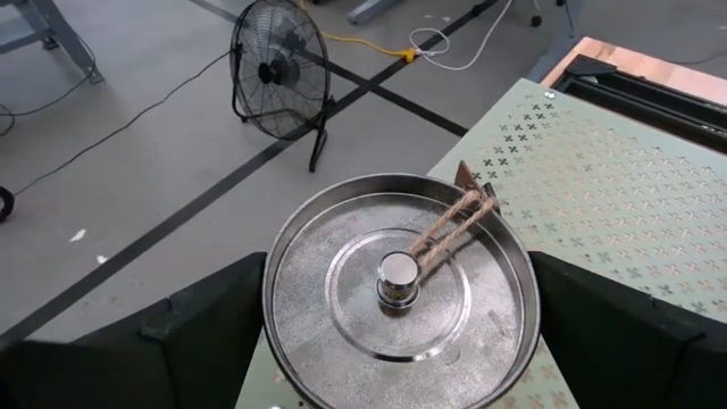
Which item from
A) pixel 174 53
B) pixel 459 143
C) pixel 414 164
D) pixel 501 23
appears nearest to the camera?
pixel 459 143

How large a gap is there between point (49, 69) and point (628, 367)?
9.178 feet

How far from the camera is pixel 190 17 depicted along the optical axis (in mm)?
2378

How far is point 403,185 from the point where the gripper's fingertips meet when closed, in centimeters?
2.9

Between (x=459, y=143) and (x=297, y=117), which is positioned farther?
(x=297, y=117)

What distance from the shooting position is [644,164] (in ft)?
0.826

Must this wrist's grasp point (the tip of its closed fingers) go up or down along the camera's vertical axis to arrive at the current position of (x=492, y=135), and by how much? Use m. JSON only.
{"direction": "up", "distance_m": 0.073}

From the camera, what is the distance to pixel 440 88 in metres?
1.973

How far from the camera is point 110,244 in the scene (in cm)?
135.2

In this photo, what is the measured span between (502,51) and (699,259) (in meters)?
2.285

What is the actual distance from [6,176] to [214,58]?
1.116m

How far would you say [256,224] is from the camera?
1410 millimetres

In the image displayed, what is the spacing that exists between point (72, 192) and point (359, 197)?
1836 mm

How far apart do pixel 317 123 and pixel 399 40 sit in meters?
1.050

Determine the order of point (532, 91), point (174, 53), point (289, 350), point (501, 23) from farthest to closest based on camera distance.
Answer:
point (501, 23) → point (174, 53) → point (532, 91) → point (289, 350)

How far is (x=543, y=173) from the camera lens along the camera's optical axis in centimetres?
24.9

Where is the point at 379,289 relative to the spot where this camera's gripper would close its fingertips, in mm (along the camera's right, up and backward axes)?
(-7, -3, 11)

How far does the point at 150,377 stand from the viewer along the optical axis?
0.057m

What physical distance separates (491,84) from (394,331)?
6.987ft

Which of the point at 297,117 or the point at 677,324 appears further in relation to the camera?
the point at 297,117

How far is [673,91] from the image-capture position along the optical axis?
528 mm

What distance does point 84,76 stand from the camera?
2.003 meters

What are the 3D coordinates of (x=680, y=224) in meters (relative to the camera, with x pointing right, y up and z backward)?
(0.191, -0.010, -0.220)

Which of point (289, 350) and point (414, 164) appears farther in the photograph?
point (414, 164)

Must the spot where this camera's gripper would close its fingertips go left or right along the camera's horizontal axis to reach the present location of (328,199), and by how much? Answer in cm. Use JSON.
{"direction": "left", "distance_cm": 2.2}

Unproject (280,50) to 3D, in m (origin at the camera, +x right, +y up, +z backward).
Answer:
(-0.338, 0.616, -1.429)

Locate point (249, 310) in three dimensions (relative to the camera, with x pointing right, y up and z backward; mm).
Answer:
(-29, -25, -91)
